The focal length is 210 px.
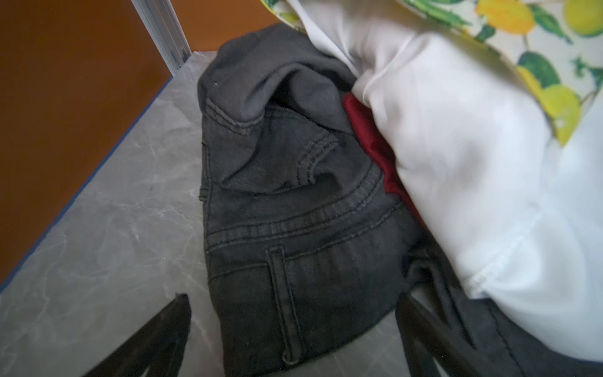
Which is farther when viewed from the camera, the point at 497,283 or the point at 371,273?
the point at 371,273

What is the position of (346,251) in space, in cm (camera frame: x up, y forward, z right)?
(-3.5, 11.9, 2.9)

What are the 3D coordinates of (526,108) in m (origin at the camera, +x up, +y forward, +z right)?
(0.027, 0.079, 0.087)

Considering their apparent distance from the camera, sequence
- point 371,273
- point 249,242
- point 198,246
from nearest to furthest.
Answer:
point 371,273 → point 249,242 → point 198,246

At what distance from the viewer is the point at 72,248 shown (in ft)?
0.581

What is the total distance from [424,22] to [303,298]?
5.66 inches

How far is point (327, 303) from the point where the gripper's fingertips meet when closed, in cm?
3.7

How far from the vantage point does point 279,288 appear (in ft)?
0.417

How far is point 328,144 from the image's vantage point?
0.129m

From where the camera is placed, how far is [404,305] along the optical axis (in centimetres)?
8.8

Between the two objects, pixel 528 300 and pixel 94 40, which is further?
pixel 94 40

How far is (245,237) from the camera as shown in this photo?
0.144m

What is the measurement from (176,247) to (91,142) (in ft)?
0.784

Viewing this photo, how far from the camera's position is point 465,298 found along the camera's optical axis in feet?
0.345

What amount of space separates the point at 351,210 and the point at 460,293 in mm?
66

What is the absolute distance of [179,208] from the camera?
0.187 metres

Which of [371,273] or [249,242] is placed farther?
[249,242]

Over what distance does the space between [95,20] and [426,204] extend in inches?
17.14

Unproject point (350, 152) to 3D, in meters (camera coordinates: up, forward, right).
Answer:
(0.019, 0.130, 0.035)

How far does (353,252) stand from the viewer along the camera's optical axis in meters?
0.117

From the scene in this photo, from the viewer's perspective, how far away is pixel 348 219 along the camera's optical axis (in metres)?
0.114

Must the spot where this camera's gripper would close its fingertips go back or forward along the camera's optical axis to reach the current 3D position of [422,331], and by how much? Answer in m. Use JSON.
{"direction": "back", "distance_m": 0.018}

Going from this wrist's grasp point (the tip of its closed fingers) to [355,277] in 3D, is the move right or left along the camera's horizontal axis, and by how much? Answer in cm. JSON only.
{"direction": "right", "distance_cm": 3.5}

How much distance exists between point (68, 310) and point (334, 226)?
0.637 ft

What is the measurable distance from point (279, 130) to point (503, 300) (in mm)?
136

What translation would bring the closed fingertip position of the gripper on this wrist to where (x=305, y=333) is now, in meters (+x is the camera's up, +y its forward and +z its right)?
(-0.026, 0.023, 0.007)

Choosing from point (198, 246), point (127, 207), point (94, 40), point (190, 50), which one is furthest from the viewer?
point (190, 50)
